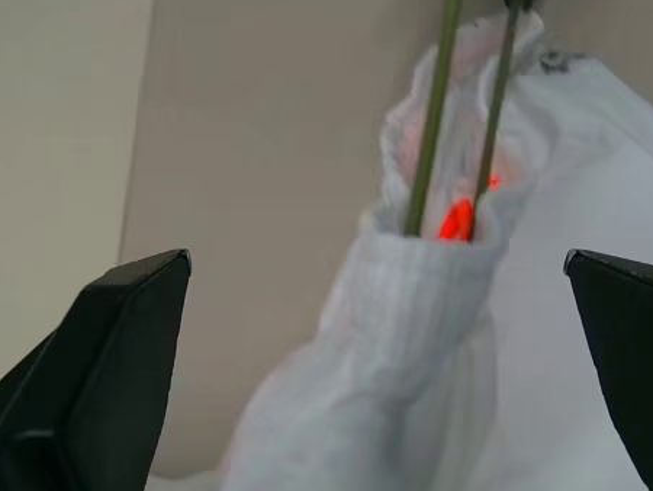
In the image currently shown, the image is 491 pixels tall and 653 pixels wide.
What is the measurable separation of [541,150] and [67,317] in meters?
0.248

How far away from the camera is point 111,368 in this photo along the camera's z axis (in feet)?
0.223

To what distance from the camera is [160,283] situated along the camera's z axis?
8.9cm

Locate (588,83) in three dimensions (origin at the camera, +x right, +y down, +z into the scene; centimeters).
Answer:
(12.9, -8.0, 28.2)

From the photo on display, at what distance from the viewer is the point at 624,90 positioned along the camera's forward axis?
10.74 inches

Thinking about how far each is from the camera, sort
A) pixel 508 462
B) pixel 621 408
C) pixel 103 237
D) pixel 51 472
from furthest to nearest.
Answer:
pixel 103 237
pixel 508 462
pixel 621 408
pixel 51 472

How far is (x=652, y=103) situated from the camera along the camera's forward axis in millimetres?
270

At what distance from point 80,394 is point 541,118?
0.874 feet

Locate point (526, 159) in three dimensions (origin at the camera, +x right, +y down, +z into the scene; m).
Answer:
(0.095, -0.041, 0.274)

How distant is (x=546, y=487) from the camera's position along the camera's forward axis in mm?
214

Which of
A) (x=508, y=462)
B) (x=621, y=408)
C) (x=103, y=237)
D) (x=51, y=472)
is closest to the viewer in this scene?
(x=51, y=472)

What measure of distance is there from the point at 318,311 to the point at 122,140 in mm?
199

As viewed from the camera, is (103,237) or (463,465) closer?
(463,465)

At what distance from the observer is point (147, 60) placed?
1.353ft

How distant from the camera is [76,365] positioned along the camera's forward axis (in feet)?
0.214

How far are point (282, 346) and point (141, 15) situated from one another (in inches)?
12.04

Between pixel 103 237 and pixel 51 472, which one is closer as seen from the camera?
pixel 51 472

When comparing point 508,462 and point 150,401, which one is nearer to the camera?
point 150,401

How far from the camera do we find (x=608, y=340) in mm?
92

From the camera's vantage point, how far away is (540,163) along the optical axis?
27.0 centimetres

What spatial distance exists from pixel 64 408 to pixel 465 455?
0.197 m

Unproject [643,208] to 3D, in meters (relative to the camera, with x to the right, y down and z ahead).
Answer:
(0.137, -0.016, 0.247)
